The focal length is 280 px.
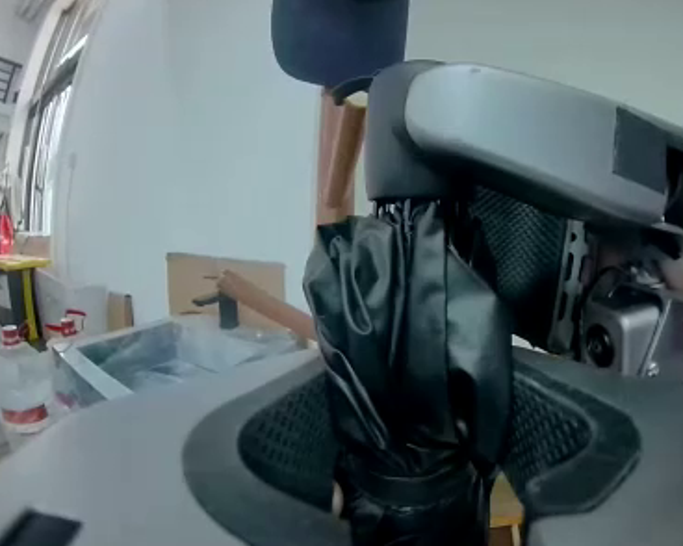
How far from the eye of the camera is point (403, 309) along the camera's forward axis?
0.086 meters

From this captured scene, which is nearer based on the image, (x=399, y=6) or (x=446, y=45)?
(x=399, y=6)

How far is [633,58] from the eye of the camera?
0.497m

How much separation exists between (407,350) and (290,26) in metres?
0.257

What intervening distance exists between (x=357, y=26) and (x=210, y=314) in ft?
3.456

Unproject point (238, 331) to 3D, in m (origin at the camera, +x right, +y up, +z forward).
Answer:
(-0.323, -0.187, 0.911)

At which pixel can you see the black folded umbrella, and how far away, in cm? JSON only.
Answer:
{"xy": [405, 299], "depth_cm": 8.6}

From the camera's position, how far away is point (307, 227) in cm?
89.3

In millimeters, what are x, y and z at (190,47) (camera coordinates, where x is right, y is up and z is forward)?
(-802, 1012, 1059)

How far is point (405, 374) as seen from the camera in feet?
0.291

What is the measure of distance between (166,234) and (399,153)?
134.8 cm

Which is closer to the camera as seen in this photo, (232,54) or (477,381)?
(477,381)

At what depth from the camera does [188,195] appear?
1.100 meters

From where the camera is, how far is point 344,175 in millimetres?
177

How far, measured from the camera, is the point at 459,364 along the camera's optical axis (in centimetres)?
8.0

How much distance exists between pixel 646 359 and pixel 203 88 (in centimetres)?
145.0

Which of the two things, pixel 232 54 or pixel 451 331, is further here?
pixel 232 54

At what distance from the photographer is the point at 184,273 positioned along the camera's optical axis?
111.9cm
